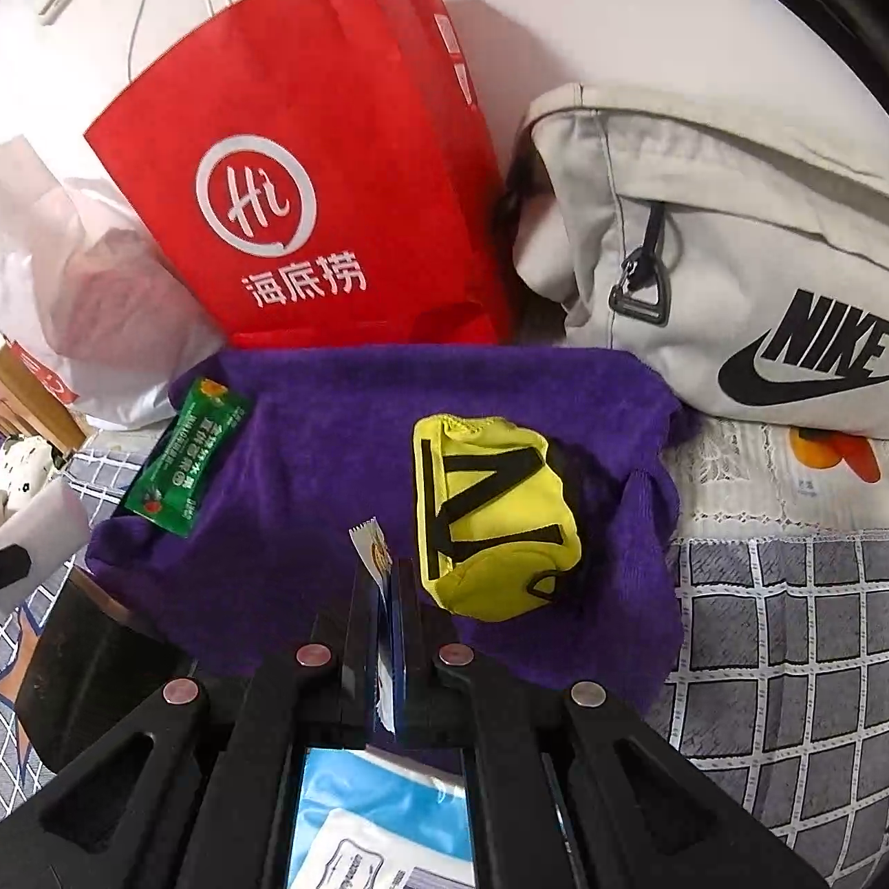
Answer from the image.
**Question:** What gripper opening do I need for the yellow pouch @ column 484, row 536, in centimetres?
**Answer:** ~7.4 centimetres

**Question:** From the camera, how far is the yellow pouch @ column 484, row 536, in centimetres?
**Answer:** ~18.9 centimetres

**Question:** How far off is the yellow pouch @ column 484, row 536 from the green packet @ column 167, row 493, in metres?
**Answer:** ~0.228 metres

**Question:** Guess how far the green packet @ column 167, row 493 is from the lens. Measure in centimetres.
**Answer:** ~28.4 centimetres

